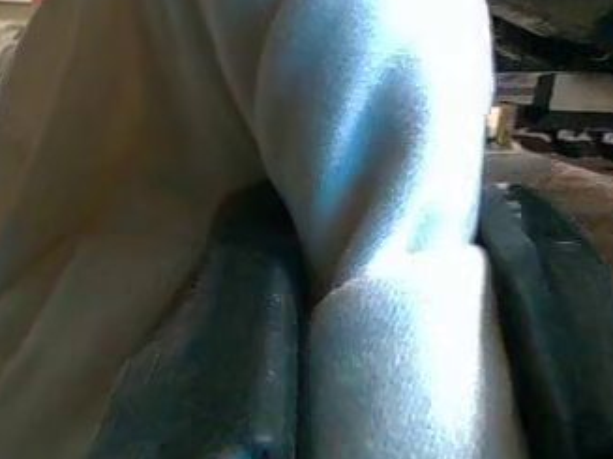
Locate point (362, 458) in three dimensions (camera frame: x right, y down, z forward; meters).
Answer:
(0.004, 0.018, 0.062)

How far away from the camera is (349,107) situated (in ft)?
0.227

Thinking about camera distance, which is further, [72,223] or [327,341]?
[72,223]

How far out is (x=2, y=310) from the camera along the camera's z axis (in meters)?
0.124

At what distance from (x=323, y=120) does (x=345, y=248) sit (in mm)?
12

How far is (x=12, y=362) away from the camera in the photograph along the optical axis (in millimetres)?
114

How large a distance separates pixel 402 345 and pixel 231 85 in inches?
1.29

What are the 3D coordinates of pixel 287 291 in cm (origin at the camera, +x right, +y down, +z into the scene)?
(-0.2, 0.5, 7.0)

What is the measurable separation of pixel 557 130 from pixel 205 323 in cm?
8.1

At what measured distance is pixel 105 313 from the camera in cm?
10.8

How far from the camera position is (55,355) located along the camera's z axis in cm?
10.9

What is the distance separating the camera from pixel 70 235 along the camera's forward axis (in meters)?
0.122

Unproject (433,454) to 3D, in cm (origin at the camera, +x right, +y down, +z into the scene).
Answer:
(1.0, 1.7, 6.1)

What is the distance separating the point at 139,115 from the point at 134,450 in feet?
0.200

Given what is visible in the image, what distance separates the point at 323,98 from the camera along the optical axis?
69 millimetres

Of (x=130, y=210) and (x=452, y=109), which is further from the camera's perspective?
(x=130, y=210)

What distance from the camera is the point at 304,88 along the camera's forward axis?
6.9 centimetres

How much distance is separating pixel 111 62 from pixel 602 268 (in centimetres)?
7.3

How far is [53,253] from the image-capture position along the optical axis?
0.123 meters

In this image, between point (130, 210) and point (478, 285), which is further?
point (130, 210)
